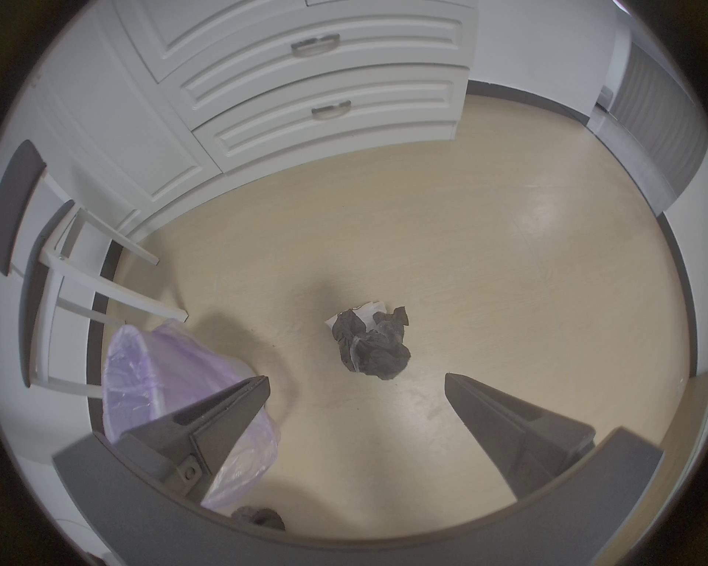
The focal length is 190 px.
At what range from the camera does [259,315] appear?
400mm

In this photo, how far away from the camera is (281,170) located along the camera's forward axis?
57.9cm

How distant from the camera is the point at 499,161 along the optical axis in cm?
46.9

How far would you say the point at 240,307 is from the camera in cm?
41.5

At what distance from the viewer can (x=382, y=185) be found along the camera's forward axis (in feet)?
1.581

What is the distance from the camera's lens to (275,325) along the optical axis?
386 millimetres

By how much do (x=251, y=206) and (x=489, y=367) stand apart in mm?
747

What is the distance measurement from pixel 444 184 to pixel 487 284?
0.292m

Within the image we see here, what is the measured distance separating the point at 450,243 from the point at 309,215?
0.353 meters

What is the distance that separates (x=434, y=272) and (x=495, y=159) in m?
0.507

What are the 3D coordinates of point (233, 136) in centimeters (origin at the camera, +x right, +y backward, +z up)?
(-34.8, -41.1, 42.7)

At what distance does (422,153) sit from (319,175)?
1.090 feet

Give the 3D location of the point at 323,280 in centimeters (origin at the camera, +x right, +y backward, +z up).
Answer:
(-6.4, -40.5, 0.7)

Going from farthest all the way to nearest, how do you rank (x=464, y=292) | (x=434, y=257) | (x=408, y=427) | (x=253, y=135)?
(x=253, y=135)
(x=434, y=257)
(x=464, y=292)
(x=408, y=427)

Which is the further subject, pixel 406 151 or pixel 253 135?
pixel 406 151

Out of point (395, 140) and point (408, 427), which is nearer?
point (408, 427)

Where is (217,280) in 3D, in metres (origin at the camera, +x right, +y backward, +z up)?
(-0.373, -0.457, 0.010)

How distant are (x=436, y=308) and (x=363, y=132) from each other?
548 millimetres

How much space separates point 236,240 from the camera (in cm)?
49.6

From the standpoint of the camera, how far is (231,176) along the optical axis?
1.791 ft

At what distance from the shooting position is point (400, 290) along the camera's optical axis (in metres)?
0.373

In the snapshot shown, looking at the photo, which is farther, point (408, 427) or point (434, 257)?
point (434, 257)

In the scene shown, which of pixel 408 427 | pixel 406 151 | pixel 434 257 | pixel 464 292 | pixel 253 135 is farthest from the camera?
pixel 406 151
